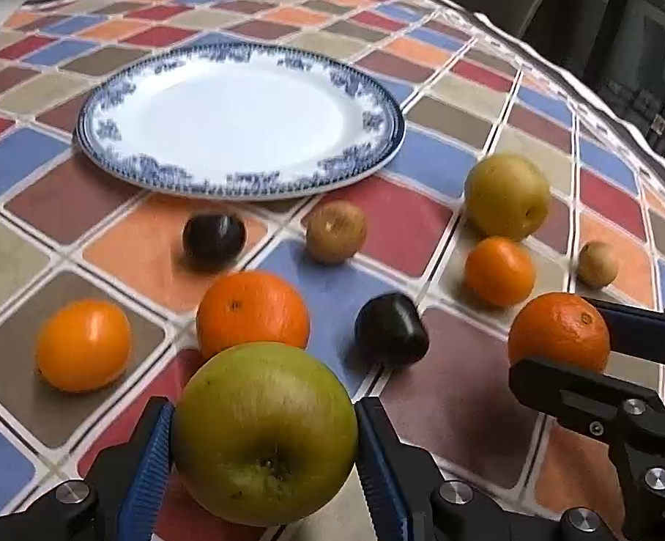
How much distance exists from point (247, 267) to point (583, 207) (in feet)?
0.81

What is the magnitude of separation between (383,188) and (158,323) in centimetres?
14.8

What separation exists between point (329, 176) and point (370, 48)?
10.50 inches

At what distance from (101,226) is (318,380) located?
0.16 m

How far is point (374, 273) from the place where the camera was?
0.21 m

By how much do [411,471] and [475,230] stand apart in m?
0.18

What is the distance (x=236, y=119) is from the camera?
0.921 ft

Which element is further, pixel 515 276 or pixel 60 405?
pixel 515 276

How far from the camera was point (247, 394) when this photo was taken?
9.4cm

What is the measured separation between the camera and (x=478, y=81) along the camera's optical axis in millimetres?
419

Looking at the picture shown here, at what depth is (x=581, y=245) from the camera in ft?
0.85

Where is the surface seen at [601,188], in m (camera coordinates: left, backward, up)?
(-0.225, -0.321, 0.068)

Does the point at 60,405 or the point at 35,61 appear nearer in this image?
the point at 60,405

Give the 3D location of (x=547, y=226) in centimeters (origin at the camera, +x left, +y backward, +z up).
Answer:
(-13.8, -26.4, 2.8)

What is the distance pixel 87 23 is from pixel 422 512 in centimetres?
57.4

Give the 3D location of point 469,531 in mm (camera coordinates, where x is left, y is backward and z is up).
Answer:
(-25, -64, -43)

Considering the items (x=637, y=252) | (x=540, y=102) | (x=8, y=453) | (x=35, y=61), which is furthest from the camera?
(x=540, y=102)

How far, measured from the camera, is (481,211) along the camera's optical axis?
0.23m

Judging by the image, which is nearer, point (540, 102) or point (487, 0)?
point (540, 102)

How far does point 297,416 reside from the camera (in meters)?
0.10

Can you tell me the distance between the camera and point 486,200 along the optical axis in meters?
0.22

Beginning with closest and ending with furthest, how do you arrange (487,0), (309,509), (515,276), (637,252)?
(309,509), (515,276), (637,252), (487,0)

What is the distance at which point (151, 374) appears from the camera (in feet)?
0.51
